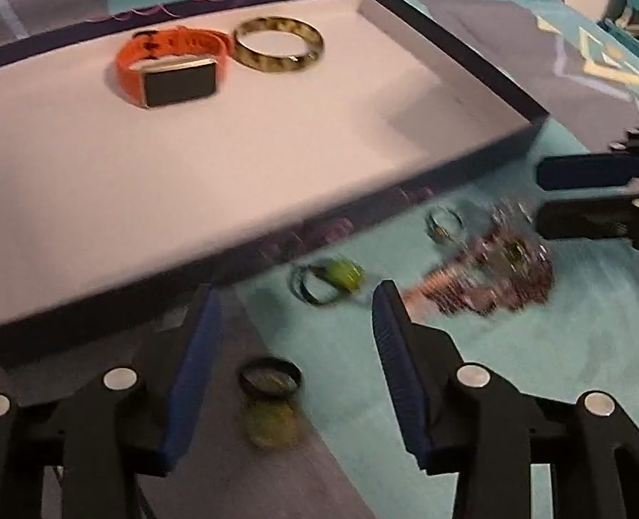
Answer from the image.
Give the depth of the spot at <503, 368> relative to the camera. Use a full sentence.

The spot at <503, 368> sits 17 centimeters from the camera.

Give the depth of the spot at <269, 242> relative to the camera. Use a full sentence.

The spot at <269, 242> sits 15 centimeters from the camera.

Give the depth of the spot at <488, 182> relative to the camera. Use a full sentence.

The spot at <488, 182> sits 23 centimeters from the camera.

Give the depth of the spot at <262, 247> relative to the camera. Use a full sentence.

The spot at <262, 247> sits 15 centimeters from the camera.

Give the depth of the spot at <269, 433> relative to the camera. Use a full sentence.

The spot at <269, 433> sits 13 centimeters from the camera.

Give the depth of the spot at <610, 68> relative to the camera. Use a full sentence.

The spot at <610, 68> sits 35 centimeters from the camera.

